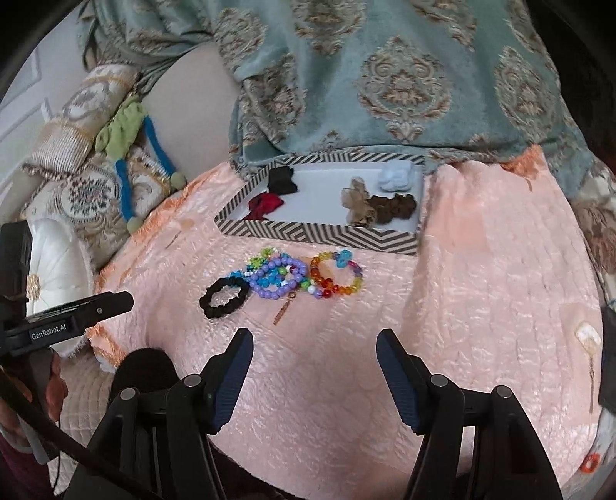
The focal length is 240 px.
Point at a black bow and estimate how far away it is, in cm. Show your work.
Position in the image: (282, 180)
Endpoints: (267, 184), (292, 178)
Size in pixels = sqrt((292 - 267)^2 + (184 - 178)^2) = 26 px
Actual size ≈ 4.7 cm
Distance from the camera = focal length * actual size / size in pixels = 240 * 4.7 / 26 = 43.4 cm
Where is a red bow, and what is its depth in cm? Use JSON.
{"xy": [265, 205], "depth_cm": 40.5}
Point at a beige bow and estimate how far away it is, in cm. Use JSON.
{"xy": [356, 200], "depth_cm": 32.3}
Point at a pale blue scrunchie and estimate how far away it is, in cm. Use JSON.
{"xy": [397, 178], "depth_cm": 33.2}
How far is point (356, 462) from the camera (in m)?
0.140
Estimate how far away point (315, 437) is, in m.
0.163
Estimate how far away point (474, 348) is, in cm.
16.8
